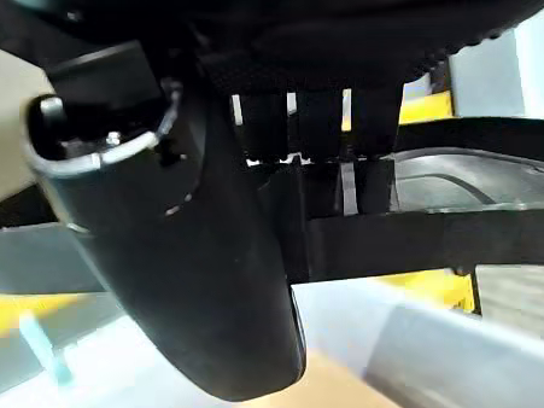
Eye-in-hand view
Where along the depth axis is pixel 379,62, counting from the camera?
6.5 cm
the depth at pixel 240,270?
6.3 cm
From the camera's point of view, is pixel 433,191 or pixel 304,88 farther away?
pixel 433,191
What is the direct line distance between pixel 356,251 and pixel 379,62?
4.6 cm
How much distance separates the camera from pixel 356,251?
9.1 cm
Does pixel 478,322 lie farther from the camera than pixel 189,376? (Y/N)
Y
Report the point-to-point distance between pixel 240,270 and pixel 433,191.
10.1 cm
